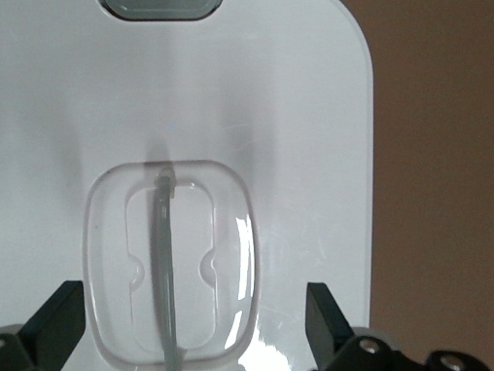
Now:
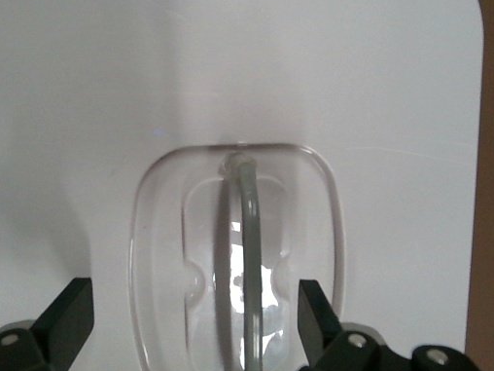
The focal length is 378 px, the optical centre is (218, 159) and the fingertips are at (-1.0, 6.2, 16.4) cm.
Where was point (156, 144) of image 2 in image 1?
[102, 161]
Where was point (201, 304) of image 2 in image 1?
[142, 288]
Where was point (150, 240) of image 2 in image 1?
[100, 237]
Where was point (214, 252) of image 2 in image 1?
[150, 247]
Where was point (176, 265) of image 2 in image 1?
[122, 257]
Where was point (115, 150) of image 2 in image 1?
[70, 166]
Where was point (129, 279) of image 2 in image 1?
[84, 268]
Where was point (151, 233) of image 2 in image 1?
[101, 231]
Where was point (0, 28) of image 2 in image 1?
out of view
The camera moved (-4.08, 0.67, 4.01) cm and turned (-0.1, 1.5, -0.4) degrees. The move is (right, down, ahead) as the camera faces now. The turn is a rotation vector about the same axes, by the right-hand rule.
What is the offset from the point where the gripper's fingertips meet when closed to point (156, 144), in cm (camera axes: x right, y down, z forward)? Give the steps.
In image 1: (102, 161)
Lens distortion: small
Without the rotation = (102, 161) rotated by (0.1, -1.5, 0.4) degrees = (91, 160)
Parallax in x = 91 - 156 = -65 px
Pixels from centre = 91 - 218 = -127 px
Depth = (focal length × move right - pixels from centre × move ahead) / parallax = (378 × (-4.08) - (-127) × 4.01) / (-65) = (-1542.24 - (-509.27)) / (-65) = -1032.97 / (-65) = 15.9 cm
Right of the camera = (x - centre x) × depth / focal length = (156 - 218) × 15.9 / 378 = -2.6 cm
Down from the camera = (y - centre y) × depth / focal length = (144 - 159) × 15.9 / 378 = -0.6 cm
Offset = (right, down, depth) - fingertips = (-2.6, -0.6, 15.9) - (-1.0, 6.2, 16.4) = (-1.6, -6.8, -0.5) cm
Is that point where the fingertips would close? no
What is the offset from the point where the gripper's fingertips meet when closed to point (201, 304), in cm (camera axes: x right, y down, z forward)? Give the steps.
In image 1: (142, 288)
Lens distortion: small
Without the rotation = (142, 288) rotated by (0.1, -1.5, 0.4) degrees = (131, 287)
Parallax in x = 131 - 201 = -70 px
Pixels from centre = 131 - 218 = -87 px
Depth = (focal length × move right - pixels from centre × move ahead) / parallax = (378 × (-4.08) - (-87) × 4.01) / (-70) = (-1542.24 - (-348.87)) / (-70) = -1193.37 / (-70) = 17.0 cm
Right of the camera = (x - centre x) × depth / focal length = (201 - 218) × 17.0 / 378 = -0.8 cm
Down from the camera = (y - centre y) × depth / focal length = (304 - 159) × 17.0 / 378 = 6.5 cm
Offset = (right, down, depth) - fingertips = (-0.8, 6.5, 17.0) - (-1.0, 6.2, 16.4) = (0.2, 0.3, 0.6) cm
Is that point where the fingertips would close? maybe
